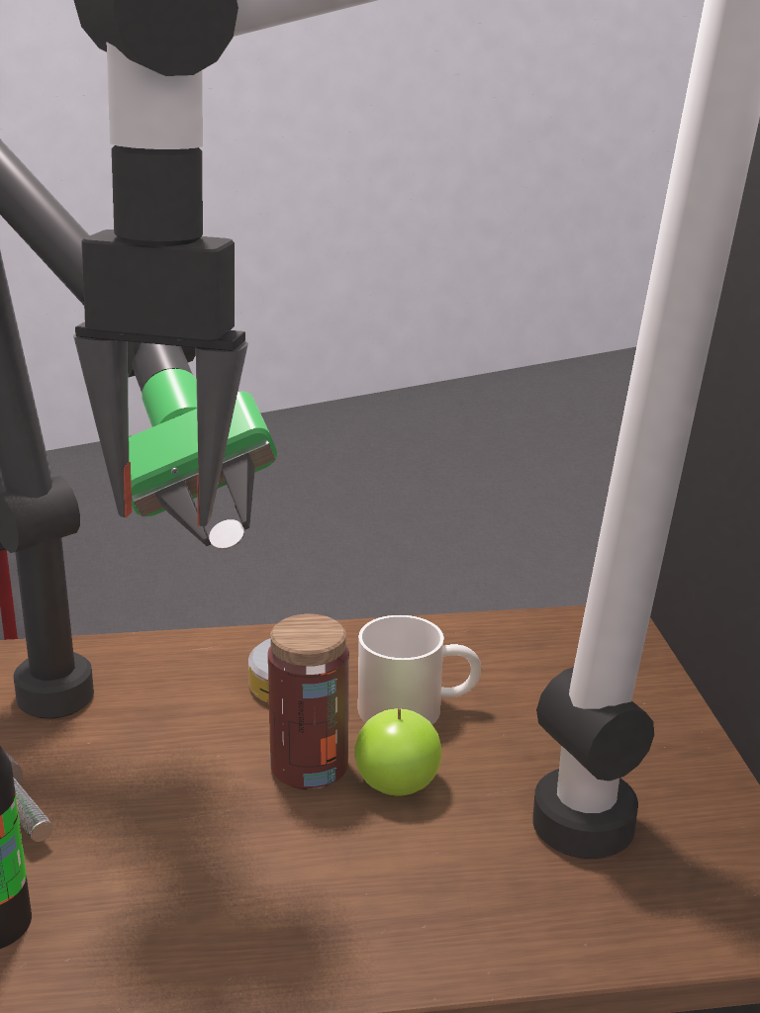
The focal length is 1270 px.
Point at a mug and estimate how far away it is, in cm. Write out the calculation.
Position in the image: (407, 674)
Edges: (358, 670), (480, 670)
Size in the image = 480 − 358 = 122 px
Physical size ≈ 11.5 cm
Distance from the camera = focal length × physical size / size in the image = 1270 × 11.5 / 122 = 119.7 cm
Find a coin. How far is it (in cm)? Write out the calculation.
Position in the image: (227, 534)
Edges: (210, 542), (242, 526)
Size in the image = √((242 − 210)² + (542 − 526)²) = 36 px
Physical size ≈ 2.4 cm
Distance from the camera = focal length × physical size / size in the image = 1270 × 2.4 / 36 = 84.7 cm
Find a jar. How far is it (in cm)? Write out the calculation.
Position in the image: (309, 700)
Edges: (308, 614), (308, 788)
Size in the image = 788 − 614 = 174 px
Physical size ≈ 15.0 cm
Distance from the camera = focal length × physical size / size in the image = 1270 × 15.0 / 174 = 109.5 cm
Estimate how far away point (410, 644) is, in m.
1.22
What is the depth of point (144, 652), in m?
1.29
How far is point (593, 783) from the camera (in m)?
1.01
